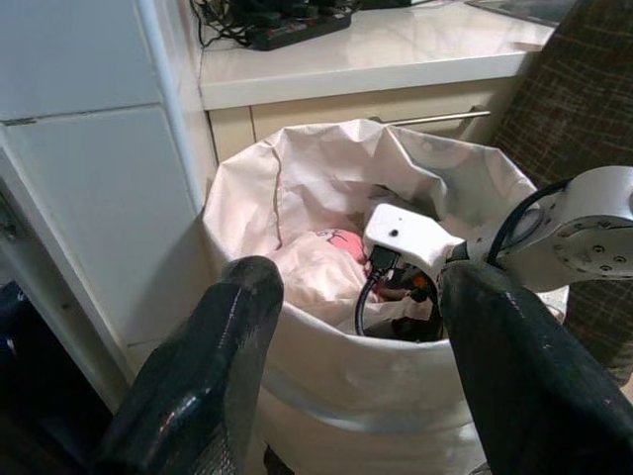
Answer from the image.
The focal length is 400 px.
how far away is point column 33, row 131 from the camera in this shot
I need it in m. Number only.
0.296
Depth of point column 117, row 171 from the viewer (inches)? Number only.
13.1
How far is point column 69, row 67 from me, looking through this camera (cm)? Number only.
27.9
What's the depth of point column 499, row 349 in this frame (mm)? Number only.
71
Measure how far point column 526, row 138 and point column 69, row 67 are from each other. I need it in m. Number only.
0.591
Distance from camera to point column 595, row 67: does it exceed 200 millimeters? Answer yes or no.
yes
